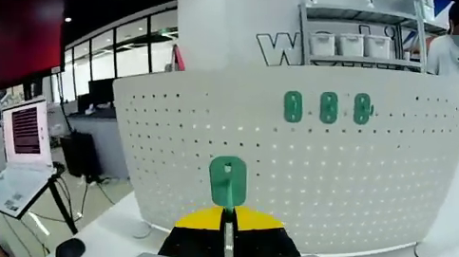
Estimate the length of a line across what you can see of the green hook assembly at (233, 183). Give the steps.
True span ≈ 2.5 cm
Edge pixels: (210, 183), (246, 183)
Span in pixels = 246 - 210 = 36 px
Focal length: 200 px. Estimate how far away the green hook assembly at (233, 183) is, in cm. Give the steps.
Distance from the camera = focal length * true span / span in pixels = 200 * 2.5 / 36 = 13.9 cm
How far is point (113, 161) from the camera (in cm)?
197.3
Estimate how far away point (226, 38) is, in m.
2.442
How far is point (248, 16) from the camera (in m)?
2.502
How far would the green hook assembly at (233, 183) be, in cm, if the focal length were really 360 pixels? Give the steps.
Distance from the camera = focal length * true span / span in pixels = 360 * 2.5 / 36 = 25.0 cm
